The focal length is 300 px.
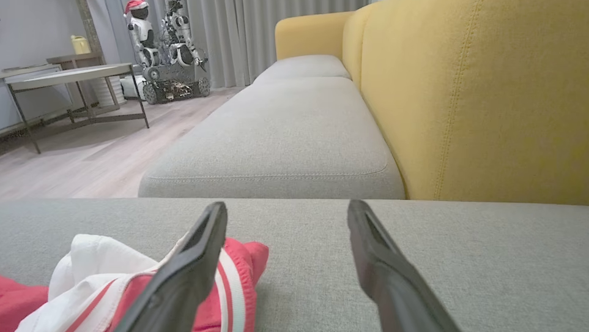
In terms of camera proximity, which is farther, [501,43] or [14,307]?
[501,43]

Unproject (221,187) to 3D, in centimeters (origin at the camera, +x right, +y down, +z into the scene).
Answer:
(-14.6, 4.3, 59.6)

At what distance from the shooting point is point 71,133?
2.326 m

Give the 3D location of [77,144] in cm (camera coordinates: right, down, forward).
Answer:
(-150.5, -15.2, 203.0)

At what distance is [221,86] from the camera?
149.54 inches

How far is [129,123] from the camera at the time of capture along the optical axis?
2451 millimetres

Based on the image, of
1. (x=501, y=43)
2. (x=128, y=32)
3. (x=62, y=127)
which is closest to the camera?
(x=501, y=43)

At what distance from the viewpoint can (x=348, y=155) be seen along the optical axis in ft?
2.030

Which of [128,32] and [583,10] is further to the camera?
[128,32]

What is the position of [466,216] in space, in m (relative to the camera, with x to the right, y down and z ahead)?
(0.204, 0.060, 0.359)

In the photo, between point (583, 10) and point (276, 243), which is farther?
point (583, 10)

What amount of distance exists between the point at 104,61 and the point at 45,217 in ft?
10.560

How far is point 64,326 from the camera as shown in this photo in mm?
155

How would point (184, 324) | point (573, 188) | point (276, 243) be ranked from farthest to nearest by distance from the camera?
point (573, 188), point (276, 243), point (184, 324)

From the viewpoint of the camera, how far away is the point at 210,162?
2.072ft

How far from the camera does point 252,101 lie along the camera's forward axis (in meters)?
1.051

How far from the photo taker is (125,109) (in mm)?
2998

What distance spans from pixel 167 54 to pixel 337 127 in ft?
10.355

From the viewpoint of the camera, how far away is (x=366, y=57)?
4.201 feet

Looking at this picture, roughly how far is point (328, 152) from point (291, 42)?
95.33 inches

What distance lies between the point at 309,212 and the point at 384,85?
599 mm

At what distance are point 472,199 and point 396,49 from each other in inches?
16.37

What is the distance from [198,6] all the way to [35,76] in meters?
1.974
